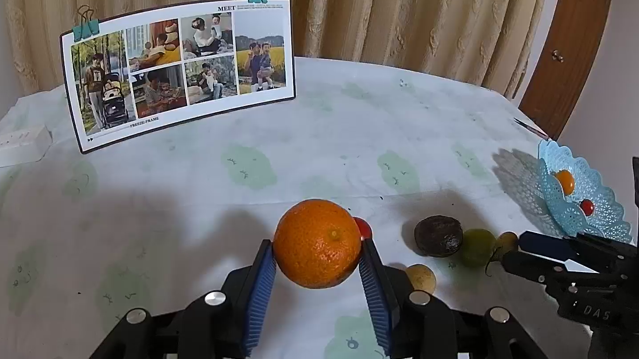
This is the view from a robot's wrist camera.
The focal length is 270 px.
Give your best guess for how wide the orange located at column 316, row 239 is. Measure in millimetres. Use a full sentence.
The width of the orange located at column 316, row 239 is 36 millimetres.
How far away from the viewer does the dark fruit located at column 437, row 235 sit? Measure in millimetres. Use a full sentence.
Looking through the camera, the dark fruit located at column 437, row 235 is about 193 millimetres away.
